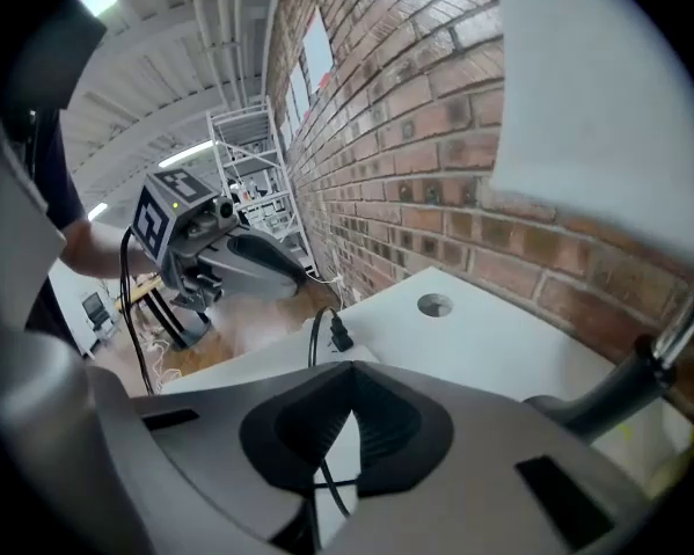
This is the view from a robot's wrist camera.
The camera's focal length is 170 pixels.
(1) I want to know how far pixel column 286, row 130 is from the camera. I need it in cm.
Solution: 103.1 cm
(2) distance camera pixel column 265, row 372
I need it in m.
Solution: 0.216 m
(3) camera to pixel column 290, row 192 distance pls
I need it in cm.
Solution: 155.3 cm
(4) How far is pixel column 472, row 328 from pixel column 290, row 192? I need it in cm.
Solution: 177.3 cm
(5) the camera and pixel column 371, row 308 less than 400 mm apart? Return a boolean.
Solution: True
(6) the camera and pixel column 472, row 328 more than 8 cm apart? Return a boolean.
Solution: True
